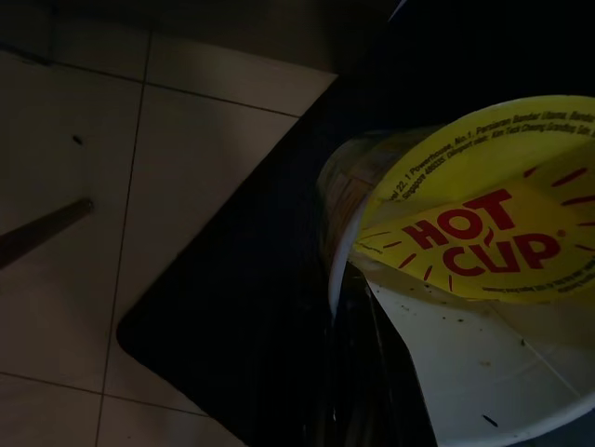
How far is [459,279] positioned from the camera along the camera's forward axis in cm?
13.7

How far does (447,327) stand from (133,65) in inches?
24.45

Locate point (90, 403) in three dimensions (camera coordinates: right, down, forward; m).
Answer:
(-0.451, 0.379, 0.803)

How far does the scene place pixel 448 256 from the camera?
13.5 centimetres

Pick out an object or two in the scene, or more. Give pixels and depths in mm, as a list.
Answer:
- Hot Cup noodle cup (465, 270): 135 mm

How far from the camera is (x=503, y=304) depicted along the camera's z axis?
0.457 ft

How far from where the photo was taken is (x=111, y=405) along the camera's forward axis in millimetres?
798

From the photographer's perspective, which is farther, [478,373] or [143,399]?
[143,399]

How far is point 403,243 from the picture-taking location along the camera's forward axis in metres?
0.138

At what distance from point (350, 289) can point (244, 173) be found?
0.559 meters

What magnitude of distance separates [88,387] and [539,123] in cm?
94.5

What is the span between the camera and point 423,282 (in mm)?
153

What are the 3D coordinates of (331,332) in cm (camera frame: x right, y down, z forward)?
(0.6, 2.1, 7.4)

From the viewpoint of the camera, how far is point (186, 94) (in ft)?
1.967

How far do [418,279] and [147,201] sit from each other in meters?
0.582

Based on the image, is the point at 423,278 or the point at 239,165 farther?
the point at 239,165

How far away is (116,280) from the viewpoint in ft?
2.289

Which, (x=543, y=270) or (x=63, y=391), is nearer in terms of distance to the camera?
(x=543, y=270)
